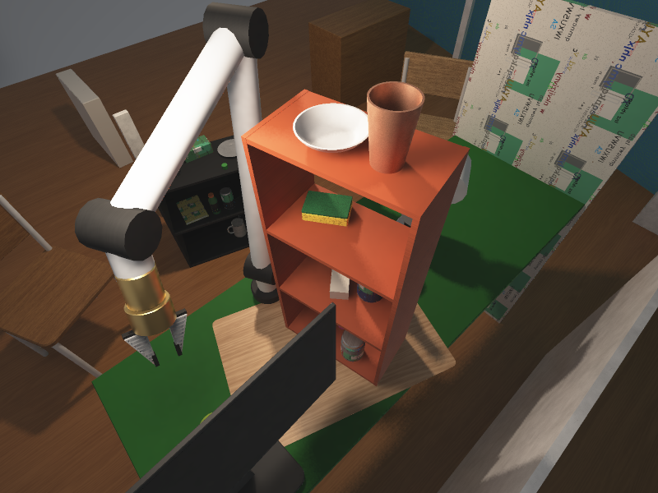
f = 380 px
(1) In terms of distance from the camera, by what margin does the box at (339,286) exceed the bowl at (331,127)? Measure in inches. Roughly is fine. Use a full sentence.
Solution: Depth-wise, the box at (339,286) exceeds the bowl at (331,127) by 11 in.
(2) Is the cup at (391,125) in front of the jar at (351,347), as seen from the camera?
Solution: yes
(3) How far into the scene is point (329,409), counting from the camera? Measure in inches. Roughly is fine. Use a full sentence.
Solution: The picture puts point (329,409) at a depth of 37 in.
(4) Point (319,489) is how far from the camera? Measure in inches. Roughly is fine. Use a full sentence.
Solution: From the viewpoint of this photo, point (319,489) is 64 in away.
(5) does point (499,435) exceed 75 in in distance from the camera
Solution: no
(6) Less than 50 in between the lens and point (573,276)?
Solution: no
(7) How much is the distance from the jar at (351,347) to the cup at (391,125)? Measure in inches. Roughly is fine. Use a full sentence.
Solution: As the crow flies, the jar at (351,347) to the cup at (391,125) is 25 in.
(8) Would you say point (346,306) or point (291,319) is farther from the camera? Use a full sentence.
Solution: Of point (346,306) and point (291,319), the more remote from the camera is point (291,319).
